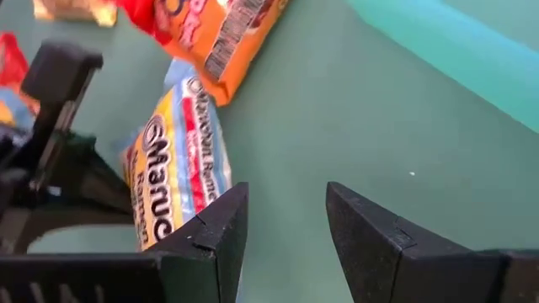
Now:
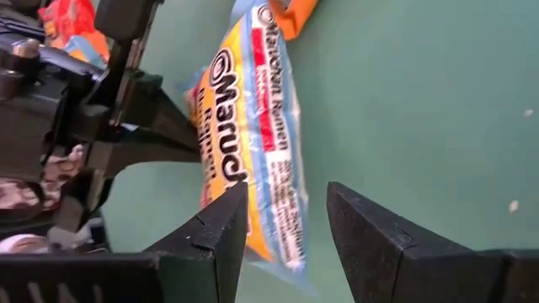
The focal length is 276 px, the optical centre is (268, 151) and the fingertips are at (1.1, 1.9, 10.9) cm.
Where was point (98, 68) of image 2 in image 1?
[22, 132]
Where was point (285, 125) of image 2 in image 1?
[215, 186]
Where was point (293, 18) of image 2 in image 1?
[224, 87]
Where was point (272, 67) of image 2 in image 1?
[202, 132]
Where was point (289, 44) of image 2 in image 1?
[220, 109]
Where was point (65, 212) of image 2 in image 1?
out of view
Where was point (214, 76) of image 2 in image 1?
[147, 140]
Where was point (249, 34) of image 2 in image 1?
[180, 103]
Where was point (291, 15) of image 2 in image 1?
[223, 85]
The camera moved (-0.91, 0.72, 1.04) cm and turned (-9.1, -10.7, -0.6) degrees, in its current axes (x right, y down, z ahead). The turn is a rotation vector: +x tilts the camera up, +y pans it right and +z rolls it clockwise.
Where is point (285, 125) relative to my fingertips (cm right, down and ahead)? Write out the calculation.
Match in image 1: (215, 186)
Lens distortion: small
With the camera's turn undone = (215, 186) rotated by (9.1, 10.7, 0.6) degrees = (267, 141)
Shift in x = 267 - 285 = -18 px
Pixels from centre = 267 - 268 = -1 px
Depth = (focal length * move right - pixels from centre * move ahead) / shift = (276 * (-0.91) - (-1) * 1.04) / (-18) = (-251.16 - (-1.04)) / (-18) = -250.12 / (-18) = 13.9 cm
Right of the camera = (x - centre x) * depth / focal length = (285 - 268) * 13.9 / 276 = 0.9 cm
Down from the camera = (y - centre y) * depth / focal length = (125 - 151) * 13.9 / 276 = -1.3 cm
Offset = (right, down, depth) - fingertips = (0.9, -1.3, 13.9) - (1.1, 1.9, 10.9) = (-0.2, -3.2, 3.0) cm
Between the fingers? no
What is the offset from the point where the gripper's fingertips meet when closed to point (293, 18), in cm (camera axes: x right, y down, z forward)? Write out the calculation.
Match in image 1: (224, 87)
Lens distortion: small, but the parallax is too slight for a reliable depth
Depth: about 16.3 cm
Right of the camera = (x - centre x) * depth / focal length = (293 - 268) * 16.3 / 276 = 1.5 cm
Down from the camera = (y - centre y) * depth / focal length = (18 - 151) * 16.3 / 276 = -7.9 cm
Offset = (right, down, depth) - fingertips = (1.5, -7.9, 16.3) - (1.1, 1.9, 10.9) = (0.4, -9.8, 5.4) cm
Between the fingers? no
